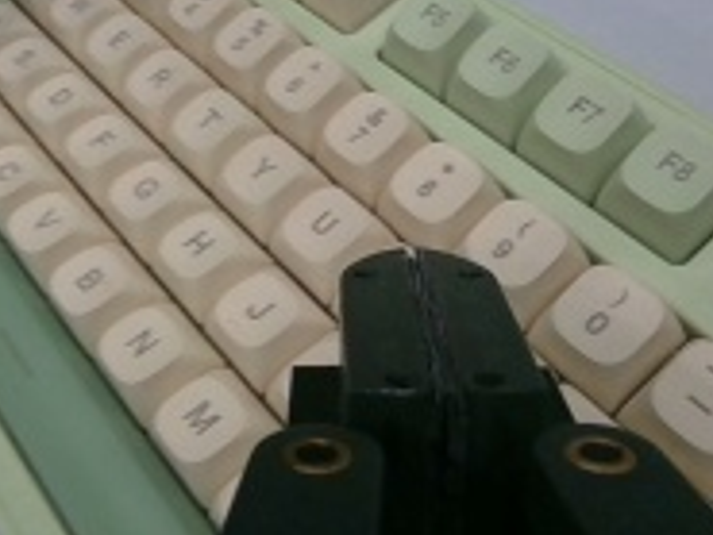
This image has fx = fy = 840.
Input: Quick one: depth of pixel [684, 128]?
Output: 14.1 cm
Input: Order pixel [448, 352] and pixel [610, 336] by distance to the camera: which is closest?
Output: Pixel [448, 352]
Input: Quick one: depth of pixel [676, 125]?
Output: 14.0 cm
